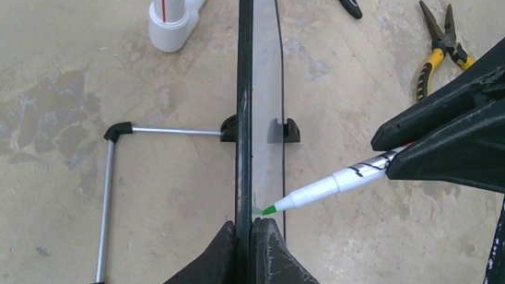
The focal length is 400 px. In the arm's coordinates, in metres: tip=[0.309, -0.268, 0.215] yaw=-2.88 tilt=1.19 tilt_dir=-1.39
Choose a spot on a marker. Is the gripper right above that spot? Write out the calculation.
Marker: pixel (360, 173)
Where the gripper would land: (214, 268)
Offset right in the image ≈ 0.049 m
Offset up in the image ≈ 0.026 m
Image right, in the arm's axes = (cos(yaw), sin(yaw)) = (cos(-2.88), sin(-2.88)) = (-0.966, -0.259)
Image up, in the arm's axes = (-sin(yaw), cos(yaw)) = (0.259, -0.966)
Move = offset right × image right + offset up × image up = 0.049 × (-0.966, -0.259) + 0.026 × (0.259, -0.966) = (-0.041, -0.038) m
New position = tip + move = (0.309, -0.268) + (-0.041, -0.038) = (0.268, -0.306) m
Length of the move = √((-0.041)² + (-0.038)²) = 0.056 m
Lined up (within 0.02 m)? 0.056 ≥ 0.02, so no
